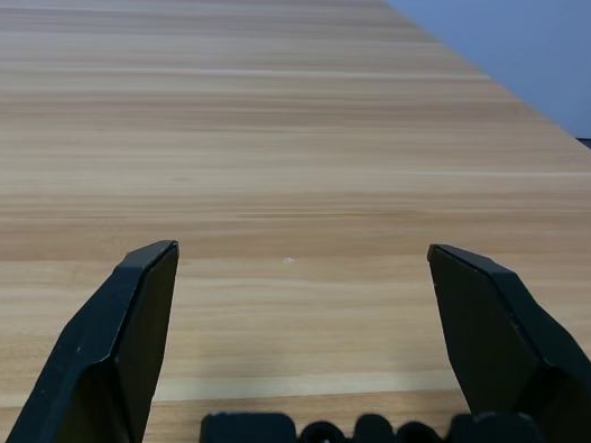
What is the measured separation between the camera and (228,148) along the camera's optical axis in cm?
31.4

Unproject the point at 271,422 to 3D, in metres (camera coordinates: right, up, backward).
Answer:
(-0.003, -0.028, -0.061)

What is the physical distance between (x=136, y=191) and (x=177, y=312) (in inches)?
4.17

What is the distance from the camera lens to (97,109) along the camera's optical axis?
342 millimetres

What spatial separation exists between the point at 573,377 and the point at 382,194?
20.1 centimetres

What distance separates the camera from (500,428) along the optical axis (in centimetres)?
6.2

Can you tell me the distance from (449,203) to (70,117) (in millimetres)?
279

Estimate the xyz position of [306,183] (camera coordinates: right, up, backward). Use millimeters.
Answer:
(7, 24, -284)

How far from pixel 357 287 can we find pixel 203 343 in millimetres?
76

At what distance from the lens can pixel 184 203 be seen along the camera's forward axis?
0.259m

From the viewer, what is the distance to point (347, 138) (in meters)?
0.336

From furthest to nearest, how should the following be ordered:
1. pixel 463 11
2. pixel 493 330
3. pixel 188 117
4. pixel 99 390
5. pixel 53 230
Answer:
pixel 463 11
pixel 188 117
pixel 53 230
pixel 493 330
pixel 99 390

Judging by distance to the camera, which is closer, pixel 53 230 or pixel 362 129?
pixel 53 230

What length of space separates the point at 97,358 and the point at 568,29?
92.4 cm

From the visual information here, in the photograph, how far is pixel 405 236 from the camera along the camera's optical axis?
243mm

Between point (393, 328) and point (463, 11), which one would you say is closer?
point (393, 328)

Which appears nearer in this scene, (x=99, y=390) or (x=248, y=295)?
(x=99, y=390)

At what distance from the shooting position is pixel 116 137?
31.2cm

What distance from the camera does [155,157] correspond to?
11.65 inches

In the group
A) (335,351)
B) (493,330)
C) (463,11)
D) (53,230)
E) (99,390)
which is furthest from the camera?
(463,11)

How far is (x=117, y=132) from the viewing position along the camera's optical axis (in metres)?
0.316

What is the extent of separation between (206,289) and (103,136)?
0.174 meters

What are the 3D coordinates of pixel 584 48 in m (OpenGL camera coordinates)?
(0.497, 0.297, -0.798)
